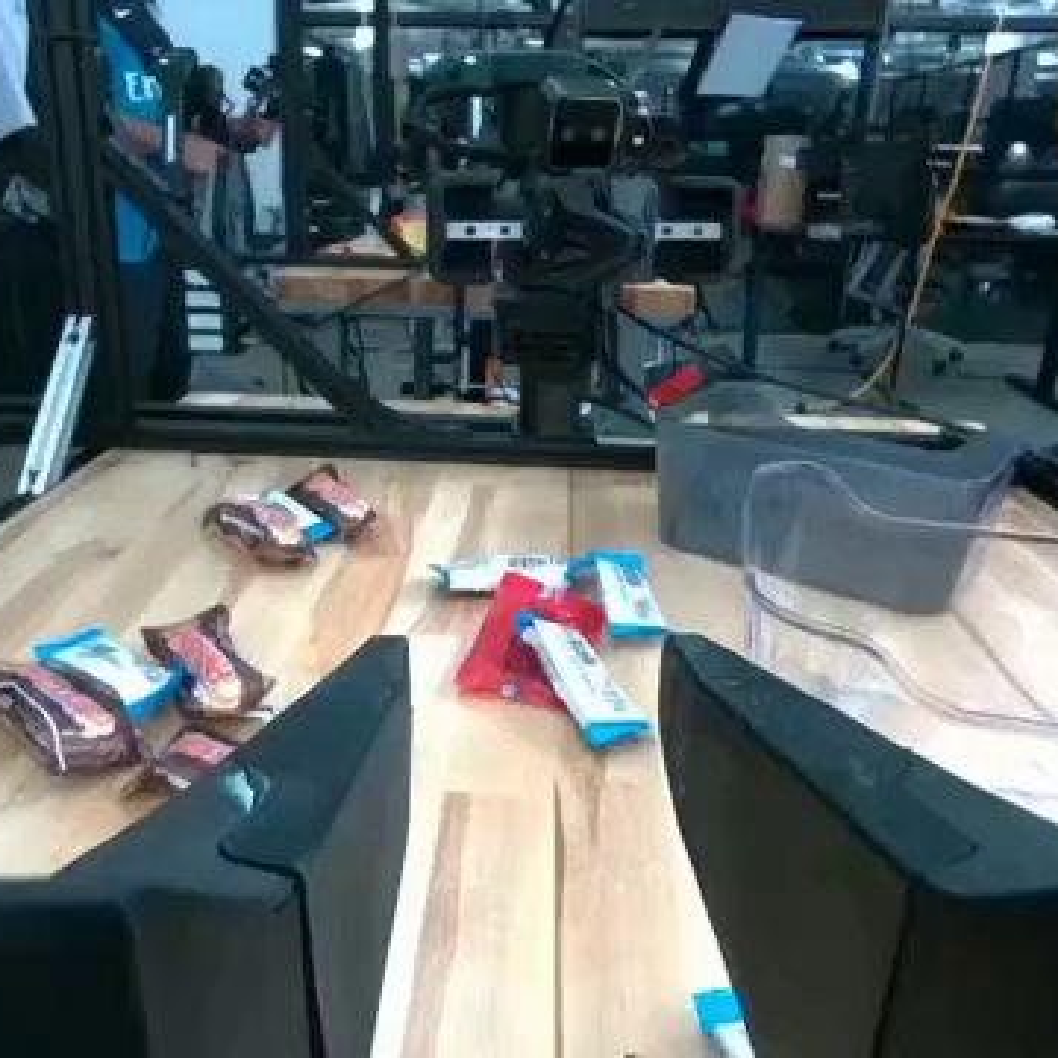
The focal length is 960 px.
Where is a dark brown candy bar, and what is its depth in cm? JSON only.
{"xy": [77, 736], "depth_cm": 37.5}
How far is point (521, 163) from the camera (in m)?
0.571
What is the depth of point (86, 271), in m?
0.725
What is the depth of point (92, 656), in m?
0.432
